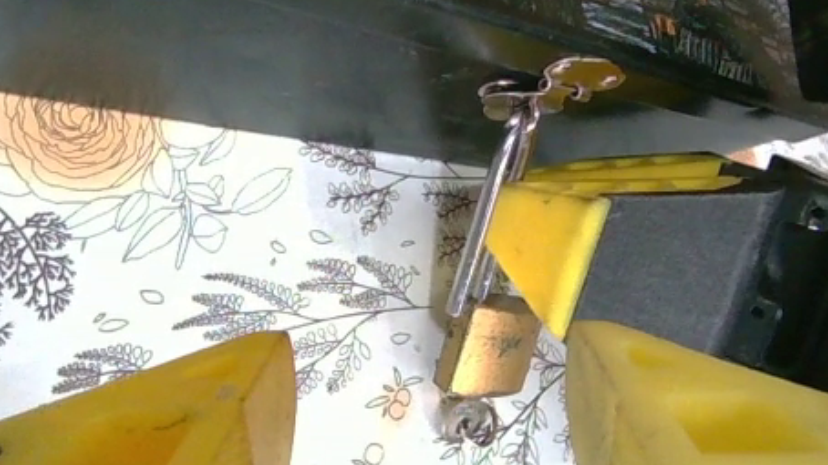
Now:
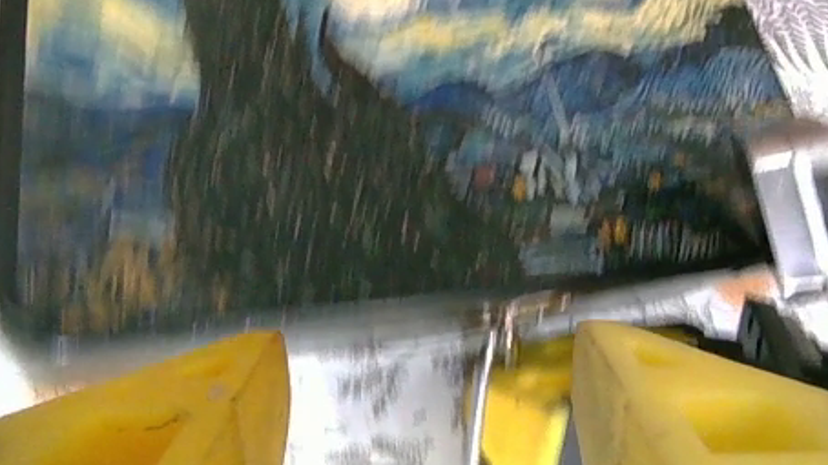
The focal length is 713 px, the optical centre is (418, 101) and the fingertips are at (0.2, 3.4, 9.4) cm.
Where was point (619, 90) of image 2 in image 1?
out of view
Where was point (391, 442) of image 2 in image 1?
[376, 265]
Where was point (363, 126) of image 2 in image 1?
out of view
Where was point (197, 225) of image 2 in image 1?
out of view
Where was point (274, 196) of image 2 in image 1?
out of view
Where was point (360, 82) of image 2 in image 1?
out of view
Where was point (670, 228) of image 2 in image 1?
[712, 46]
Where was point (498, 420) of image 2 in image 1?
[517, 220]
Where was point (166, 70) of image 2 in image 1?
out of view
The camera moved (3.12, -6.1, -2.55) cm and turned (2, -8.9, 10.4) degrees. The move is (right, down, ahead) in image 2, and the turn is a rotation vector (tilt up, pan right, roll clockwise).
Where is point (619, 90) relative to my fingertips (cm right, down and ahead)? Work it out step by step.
Match in image 1: out of view, so can't triangulate
Depth by eye ≈ 21.6 cm
Right of the camera = (x - centre x) * depth / focal length = (619 - 418) * 21.6 / 713 = 6.1 cm
Down from the camera = (y - centre y) * depth / focal length = (90 - 101) * 21.6 / 713 = -0.3 cm
Offset = (right, down, depth) - fingertips = (6.1, -0.3, 21.6) - (0.2, 3.4, 9.4) = (5.9, -3.7, 12.2) cm
Between the fingers? no
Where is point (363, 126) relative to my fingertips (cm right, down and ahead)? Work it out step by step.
Match in image 1: out of view, so can't triangulate
Depth by eye ≈ 17.3 cm
Right of the camera = (x - centre x) * depth / focal length = (363 - 418) * 17.3 / 713 = -1.3 cm
Down from the camera = (y - centre y) * depth / focal length = (126 - 101) * 17.3 / 713 = 0.6 cm
Offset = (right, down, depth) - fingertips = (-1.3, 0.6, 17.3) - (0.2, 3.4, 9.4) = (-1.5, -2.8, 7.9) cm
Between the fingers? no
